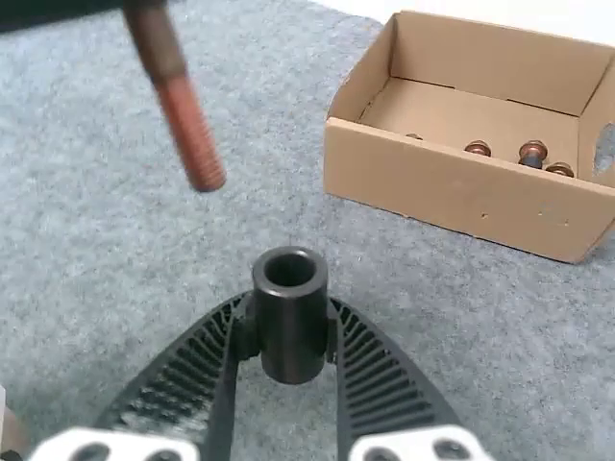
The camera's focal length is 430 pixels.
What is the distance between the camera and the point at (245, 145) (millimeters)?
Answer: 373
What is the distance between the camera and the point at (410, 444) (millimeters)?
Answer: 74
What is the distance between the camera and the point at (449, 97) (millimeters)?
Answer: 422
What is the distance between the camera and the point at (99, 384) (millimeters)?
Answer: 240
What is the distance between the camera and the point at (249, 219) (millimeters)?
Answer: 320
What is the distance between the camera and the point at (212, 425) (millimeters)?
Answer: 82
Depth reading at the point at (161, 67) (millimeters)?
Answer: 101
